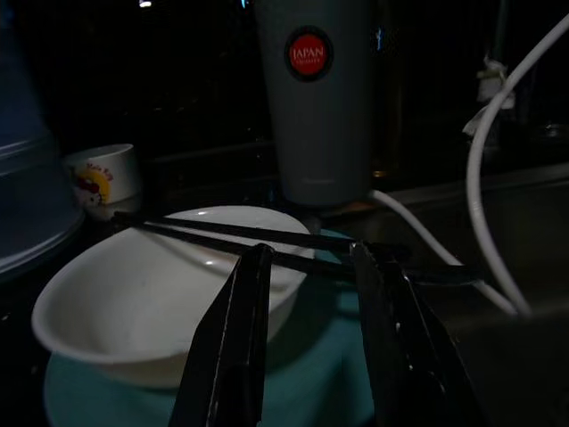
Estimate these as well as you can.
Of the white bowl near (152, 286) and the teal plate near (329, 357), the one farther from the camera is the white bowl.
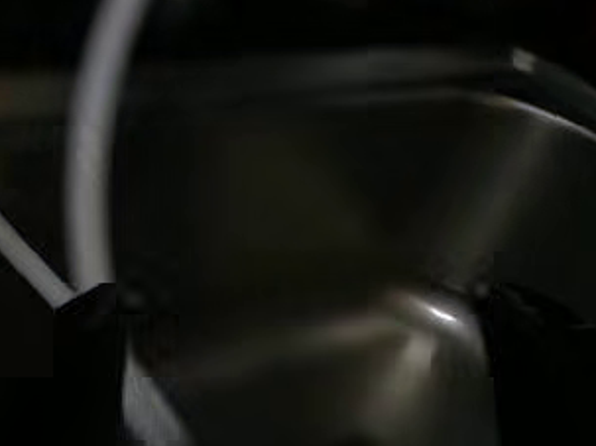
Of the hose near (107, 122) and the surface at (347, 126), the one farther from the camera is the surface at (347, 126).
